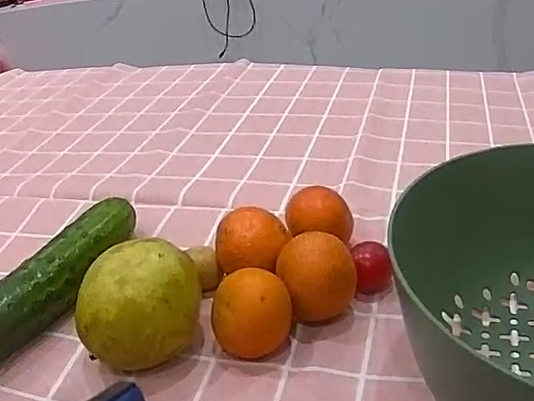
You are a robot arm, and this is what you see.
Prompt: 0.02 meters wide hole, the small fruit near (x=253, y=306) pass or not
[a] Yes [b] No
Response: b

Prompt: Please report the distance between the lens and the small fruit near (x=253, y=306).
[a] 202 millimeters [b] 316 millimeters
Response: b

